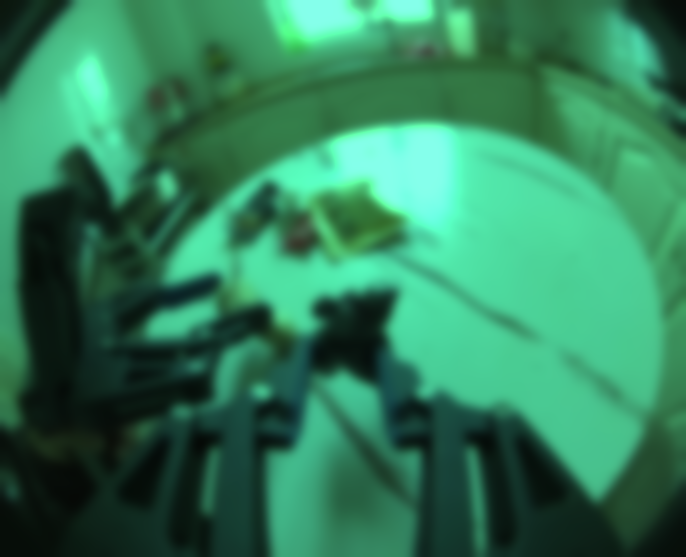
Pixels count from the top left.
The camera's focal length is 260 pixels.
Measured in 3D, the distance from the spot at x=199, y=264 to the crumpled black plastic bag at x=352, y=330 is 24.3 cm.
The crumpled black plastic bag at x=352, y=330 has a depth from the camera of 10.9 cm.
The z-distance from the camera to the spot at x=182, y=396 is 9.0 cm.
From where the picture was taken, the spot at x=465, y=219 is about 21.5 cm away.
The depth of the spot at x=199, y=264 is 27.9 cm.
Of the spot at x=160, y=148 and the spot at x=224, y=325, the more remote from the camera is the spot at x=160, y=148.
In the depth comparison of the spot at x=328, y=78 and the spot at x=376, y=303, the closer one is the spot at x=376, y=303.
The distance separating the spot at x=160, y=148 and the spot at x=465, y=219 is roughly 129.8 cm.
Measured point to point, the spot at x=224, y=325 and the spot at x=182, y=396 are 4.7 cm apart.
